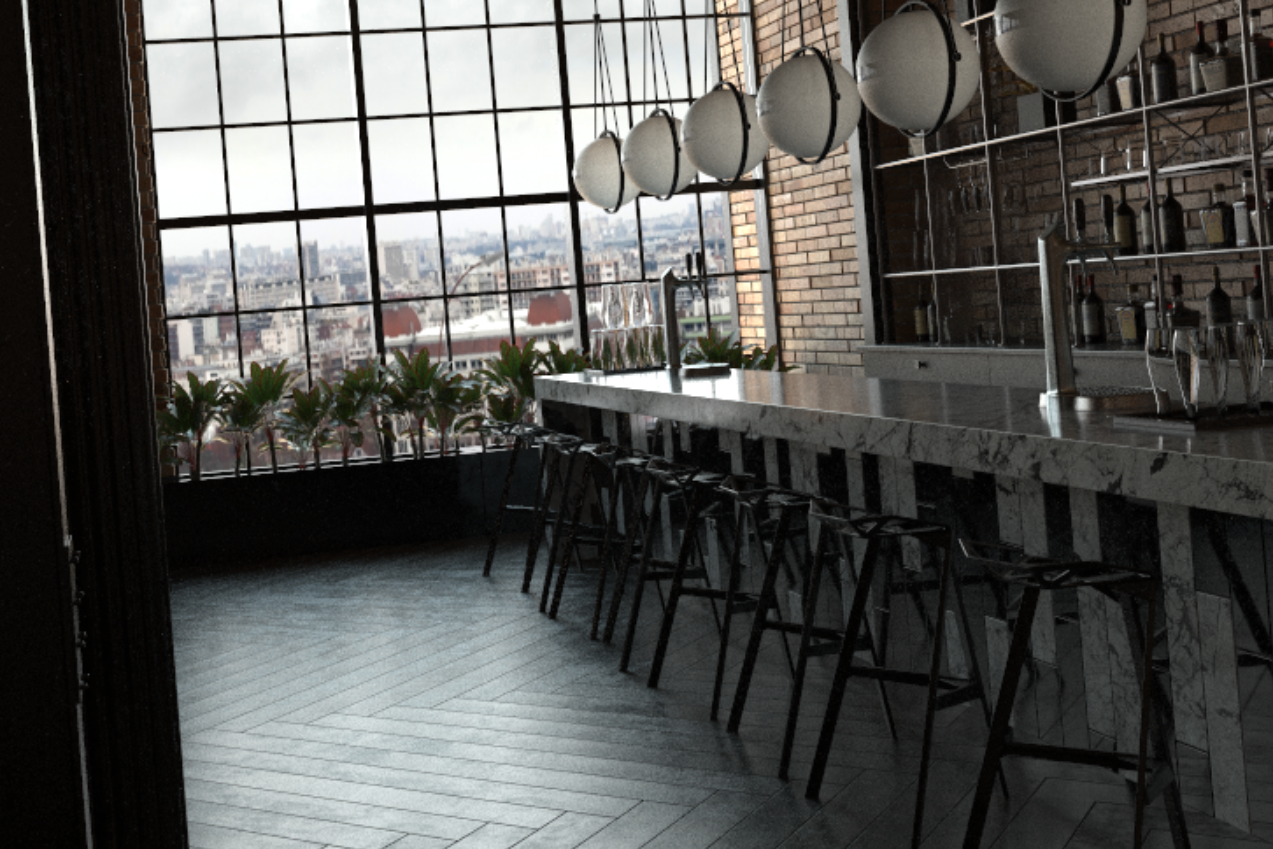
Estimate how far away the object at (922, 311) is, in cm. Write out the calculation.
Endpoints: (923, 288), (923, 342)
True size ≈ 28.4 cm
Apparent size = 342 − 288 = 54 px
Focal length ≈ 1550 px
Distance from the camera = focal length × true size ÷ apparent size = 1550 × 28.4 ÷ 54 = 815.2 cm
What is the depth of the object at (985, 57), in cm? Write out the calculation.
Endpoints: (984, 34), (994, 87)
True size ≈ 24.7 cm
Apparent size = √((994 − 984)² + (87 − 34)²) = 54 px
Distance from the camera = focal length × true size ÷ apparent size = 1550 × 24.7 ÷ 54 = 709.0 cm
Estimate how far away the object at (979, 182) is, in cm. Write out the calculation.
Endpoints: (980, 160), (979, 210)
True size ≈ 23.6 cm
Apparent size = √((980 − 979)² + (210 − 160)²) = 50 px
Distance from the camera = focal length × true size ÷ apparent size = 1550 × 23.6 ÷ 50 = 731.6 cm
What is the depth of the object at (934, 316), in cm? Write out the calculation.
Endpoints: (932, 293), (937, 344)
True size ≈ 26.5 cm
Apparent size = √((937 − 932)² + (344 − 293)²) = 51 px
Distance from the camera = focal length × true size ÷ apparent size = 1550 × 26.5 ÷ 51 = 805.4 cm
